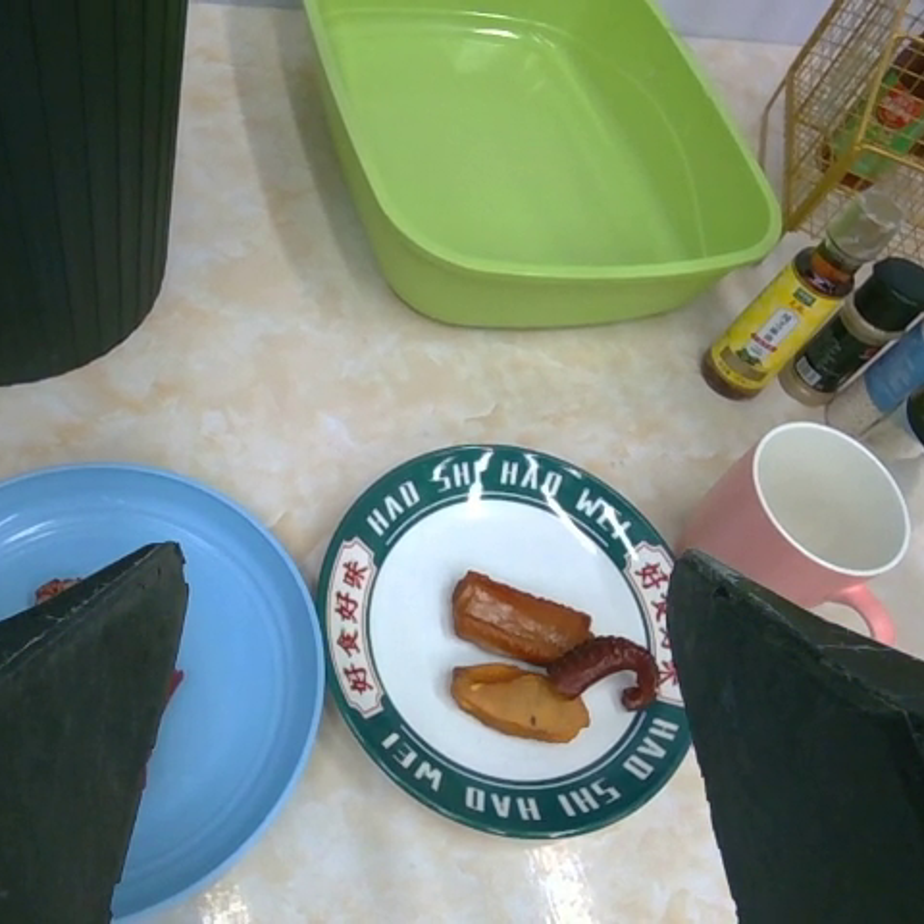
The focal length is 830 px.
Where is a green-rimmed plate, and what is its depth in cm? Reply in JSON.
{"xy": [497, 511], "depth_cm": 45.6}
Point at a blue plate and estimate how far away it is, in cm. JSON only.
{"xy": [49, 524], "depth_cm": 38.9}
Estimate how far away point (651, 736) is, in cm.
40.2
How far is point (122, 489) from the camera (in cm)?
39.8
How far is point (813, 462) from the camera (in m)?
0.420
